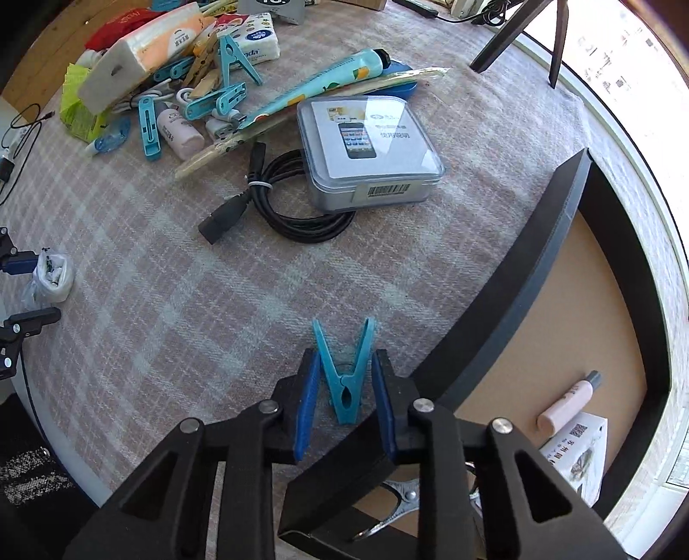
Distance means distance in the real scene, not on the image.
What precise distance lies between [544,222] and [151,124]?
0.893ft

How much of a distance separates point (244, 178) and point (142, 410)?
0.534 feet

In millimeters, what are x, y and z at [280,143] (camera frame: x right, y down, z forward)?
(-42, -91, 147)

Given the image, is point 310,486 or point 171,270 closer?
point 310,486

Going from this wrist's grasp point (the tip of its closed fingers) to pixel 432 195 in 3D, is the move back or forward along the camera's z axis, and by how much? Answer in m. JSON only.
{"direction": "forward", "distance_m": 0.021}

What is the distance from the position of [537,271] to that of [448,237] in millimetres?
60

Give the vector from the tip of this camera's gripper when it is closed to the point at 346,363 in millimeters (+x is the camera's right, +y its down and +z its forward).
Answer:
(-1, 3, 5)

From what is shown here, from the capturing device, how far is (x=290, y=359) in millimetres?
133

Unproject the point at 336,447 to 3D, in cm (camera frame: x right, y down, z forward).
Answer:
(-0.5, 8.7, 12.5)

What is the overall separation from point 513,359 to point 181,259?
0.704ft

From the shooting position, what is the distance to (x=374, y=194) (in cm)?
12.2

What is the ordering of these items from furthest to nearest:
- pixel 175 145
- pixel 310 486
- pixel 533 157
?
pixel 533 157 → pixel 175 145 → pixel 310 486

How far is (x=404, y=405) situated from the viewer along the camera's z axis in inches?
3.13

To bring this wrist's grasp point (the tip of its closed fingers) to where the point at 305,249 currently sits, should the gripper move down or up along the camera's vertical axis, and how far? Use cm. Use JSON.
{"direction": "up", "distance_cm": 5.7}

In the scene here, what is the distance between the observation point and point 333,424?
0.428 ft

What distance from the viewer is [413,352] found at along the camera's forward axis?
13.9 centimetres

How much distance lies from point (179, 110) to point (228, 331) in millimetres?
166

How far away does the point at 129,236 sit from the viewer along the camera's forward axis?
132 millimetres

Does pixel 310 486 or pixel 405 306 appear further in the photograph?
pixel 405 306

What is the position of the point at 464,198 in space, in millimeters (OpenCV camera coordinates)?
(77, -57, 153)

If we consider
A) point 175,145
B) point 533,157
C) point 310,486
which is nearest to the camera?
point 310,486

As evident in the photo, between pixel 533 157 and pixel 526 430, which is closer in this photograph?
pixel 526 430

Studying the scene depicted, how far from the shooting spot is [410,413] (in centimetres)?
7.4

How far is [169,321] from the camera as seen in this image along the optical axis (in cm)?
12.9

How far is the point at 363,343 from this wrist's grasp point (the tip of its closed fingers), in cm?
1.2

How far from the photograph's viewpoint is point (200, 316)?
131 mm

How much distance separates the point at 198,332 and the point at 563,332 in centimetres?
24.5
